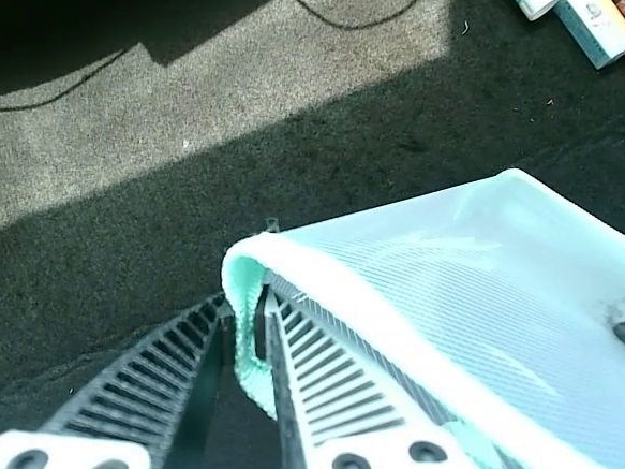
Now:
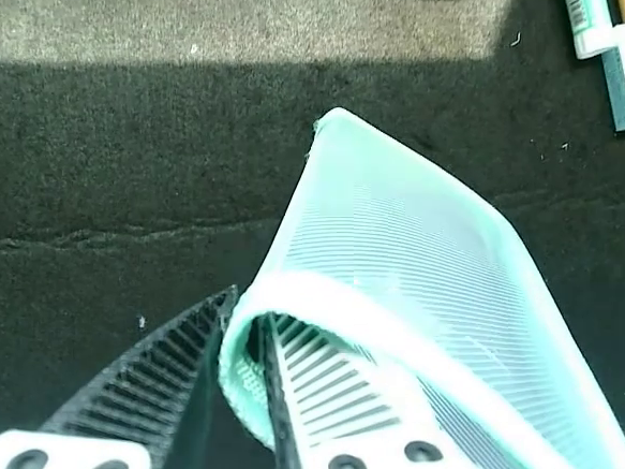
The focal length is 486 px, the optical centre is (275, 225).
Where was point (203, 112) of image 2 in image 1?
[209, 192]
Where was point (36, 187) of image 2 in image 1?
[93, 303]
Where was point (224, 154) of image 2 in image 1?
[239, 221]
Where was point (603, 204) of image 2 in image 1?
[614, 142]
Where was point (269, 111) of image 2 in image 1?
[265, 171]
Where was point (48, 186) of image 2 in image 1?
[102, 299]
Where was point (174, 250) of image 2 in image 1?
hidden
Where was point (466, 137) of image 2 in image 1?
[452, 129]
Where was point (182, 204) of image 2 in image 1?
[217, 277]
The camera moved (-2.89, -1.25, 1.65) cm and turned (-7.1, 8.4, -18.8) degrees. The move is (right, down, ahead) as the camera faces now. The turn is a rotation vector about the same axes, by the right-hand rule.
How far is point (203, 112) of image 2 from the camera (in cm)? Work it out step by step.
Match in image 1: (209, 192)
Lens distortion: small
Corrected for the turn = (209, 192) rotated by (7.1, -8.4, 18.8) degrees = (159, 97)
Parallax in x = 159 - 203 = -44 px
Pixels from centre = 159 - 275 = -116 px
Depth = (focal length * move right - pixels from centre * move ahead) / parallax = (486 * (-2.89) - (-116) * 1.65) / (-44) = (-1404.54 - (-191.4)) / (-44) = -1213.14 / (-44) = 27.6 cm
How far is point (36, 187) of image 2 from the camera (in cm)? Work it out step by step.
Match in image 1: (93, 303)
Lens distortion: small
Corrected for the turn = (93, 303) rotated by (7.1, -8.4, 18.8) degrees = (2, 168)
Parallax in x = 2 - 36 = -34 px
Pixels from centre = 2 - 275 = -273 px
Depth = (focal length * move right - pixels from centre * move ahead) / parallax = (486 * (-2.89) - (-273) * 1.65) / (-34) = (-1404.54 - (-450.45)) / (-34) = -954.09 / (-34) = 28.1 cm
